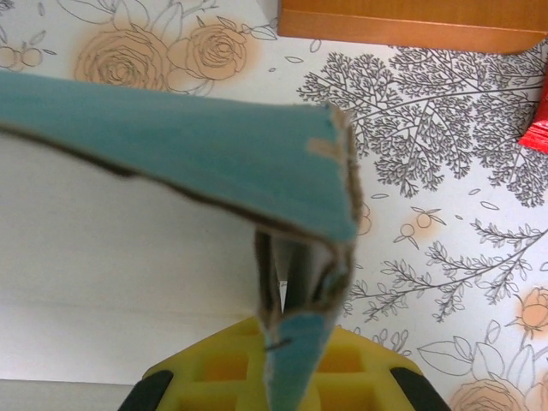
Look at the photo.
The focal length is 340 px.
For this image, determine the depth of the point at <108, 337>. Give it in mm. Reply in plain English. Relative to the camera, the point at <108, 337> sits at a depth of 128 mm.
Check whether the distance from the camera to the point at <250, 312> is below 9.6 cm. No.
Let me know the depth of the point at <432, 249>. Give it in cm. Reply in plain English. The point at <432, 249> has a depth from the camera of 14.9 cm.
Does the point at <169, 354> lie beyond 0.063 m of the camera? Yes.
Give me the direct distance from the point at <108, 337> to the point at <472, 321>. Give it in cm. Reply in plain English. The estimated distance from the point at <472, 321> to the point at <108, 337> is 15.4 cm.
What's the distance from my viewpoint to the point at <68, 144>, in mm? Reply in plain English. Measured from the camera, the point at <68, 144> is 120 mm away.
